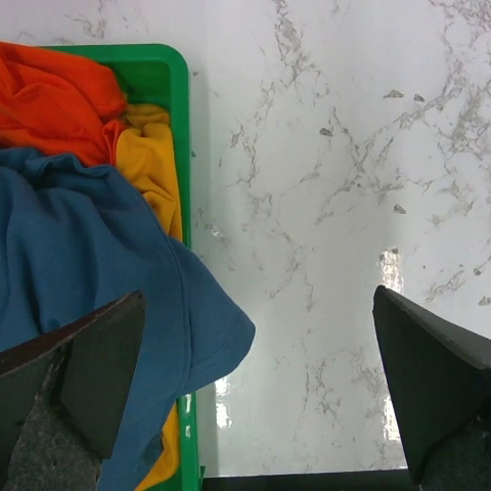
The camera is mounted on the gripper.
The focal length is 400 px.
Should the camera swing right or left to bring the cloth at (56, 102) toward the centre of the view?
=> Left
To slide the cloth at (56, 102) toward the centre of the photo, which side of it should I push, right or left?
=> Left
